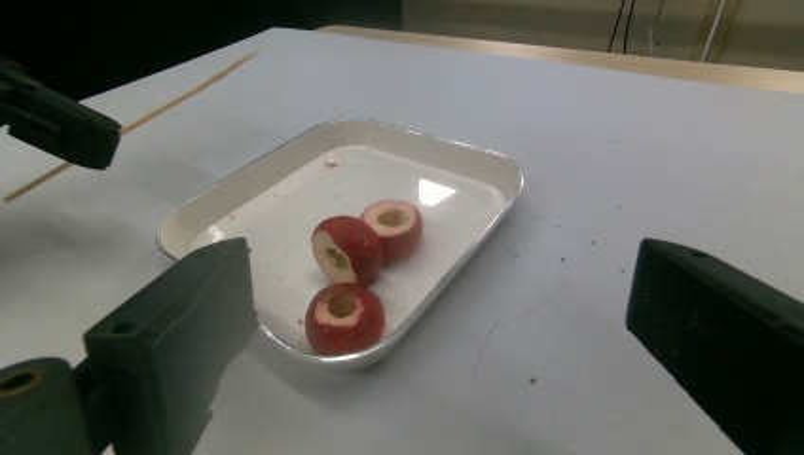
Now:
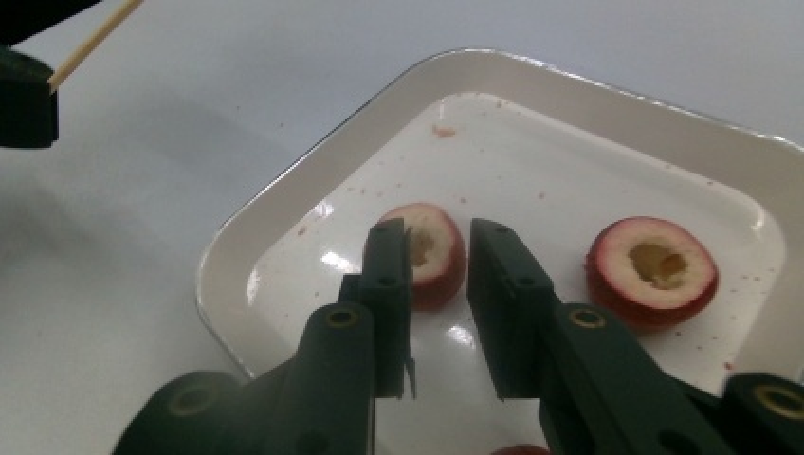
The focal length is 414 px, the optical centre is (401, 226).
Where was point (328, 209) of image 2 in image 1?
[251, 206]
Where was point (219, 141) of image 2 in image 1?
[179, 176]
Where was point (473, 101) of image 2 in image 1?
[353, 150]
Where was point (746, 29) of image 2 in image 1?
[515, 115]
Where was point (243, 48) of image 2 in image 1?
[204, 125]
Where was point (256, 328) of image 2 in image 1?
hidden
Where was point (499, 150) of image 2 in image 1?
[364, 173]
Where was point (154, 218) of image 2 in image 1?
[126, 219]
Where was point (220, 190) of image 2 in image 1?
[177, 202]
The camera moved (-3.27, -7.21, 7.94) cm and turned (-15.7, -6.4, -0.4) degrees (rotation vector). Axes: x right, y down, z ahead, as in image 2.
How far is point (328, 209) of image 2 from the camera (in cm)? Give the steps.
Same point in image 1: (251, 206)
Lens distortion: small
Without the rotation = (251, 206) rotated by (15.7, 6.4, 0.4) degrees = (296, 89)
Parallax in y = 89 - 209 = -120 px
Pixels from centre = 89 - 226 = -137 px
Depth = (focal length * move down - pixels from centre * move ahead) / parallax = (414 * (-7.21) - (-137) * 7.94) / (-120) = (-2984.94 - (-1087.78)) / (-120) = -1897.16 / (-120) = 15.8 cm
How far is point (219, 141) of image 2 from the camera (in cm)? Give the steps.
Same point in image 1: (179, 176)
Lens distortion: small
Without the rotation = (179, 176) rotated by (15.7, 6.4, 0.4) degrees = (223, 58)
Parallax in y = 58 - 141 = -83 px
Pixels from centre = 58 - 226 = -168 px
Depth = (focal length * move down - pixels from centre * move ahead) / parallax = (414 * (-7.21) - (-168) * 7.94) / (-83) = (-2984.94 - (-1333.92)) / (-83) = -1651.02 / (-83) = 19.9 cm
